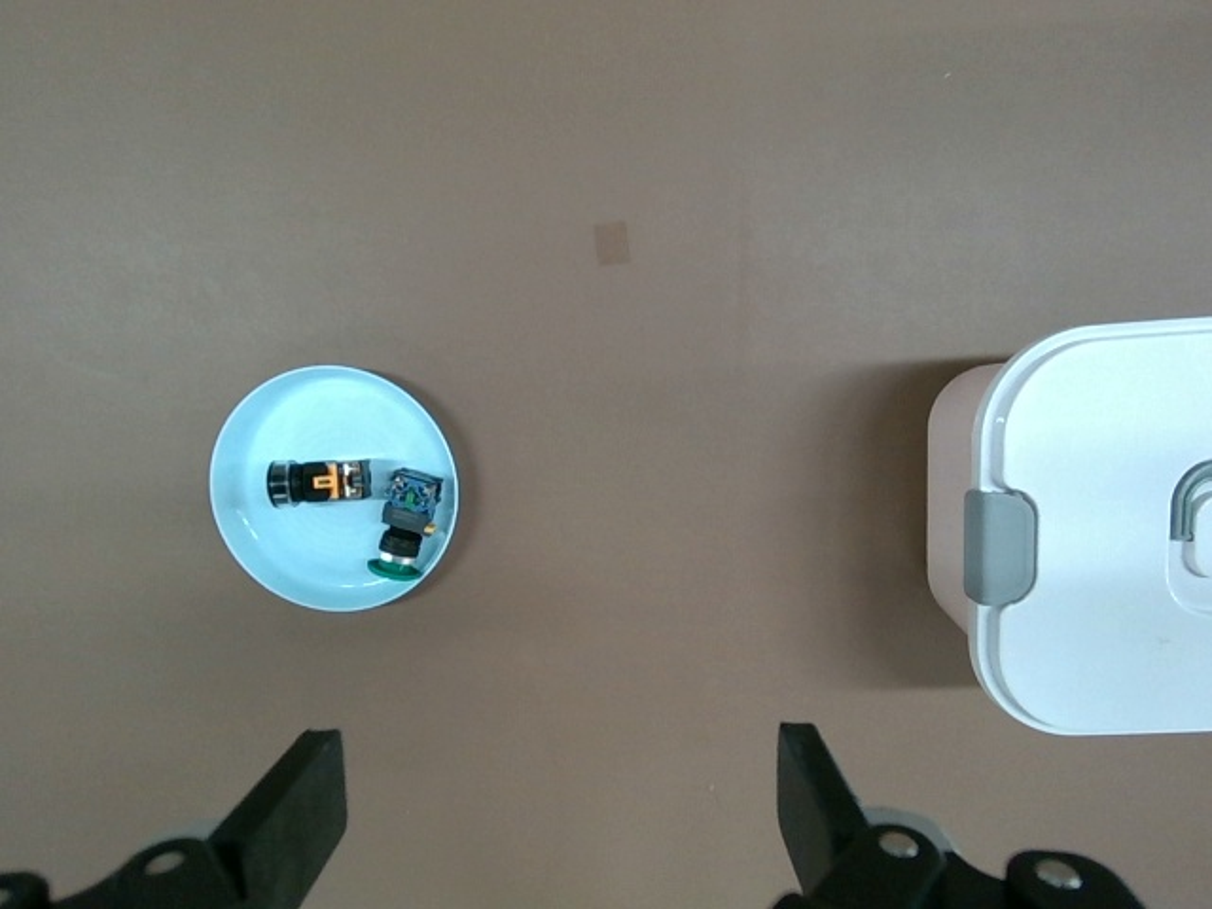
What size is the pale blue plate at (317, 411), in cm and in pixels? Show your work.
Actual size ≈ 18.2 cm
Edge pixels: (211, 488), (457, 488)
Size in the image = 457 - 211 = 246 px
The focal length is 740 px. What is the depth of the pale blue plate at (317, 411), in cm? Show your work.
Depth = focal length · actual size / size in the image = 740 · 18.2 / 246 = 54.7 cm
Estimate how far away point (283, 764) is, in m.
0.13
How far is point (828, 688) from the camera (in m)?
0.57
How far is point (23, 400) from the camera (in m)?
0.55
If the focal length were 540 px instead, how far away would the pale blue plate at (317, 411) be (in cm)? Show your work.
Depth = focal length · actual size / size in the image = 540 · 18.2 / 246 = 40.0 cm
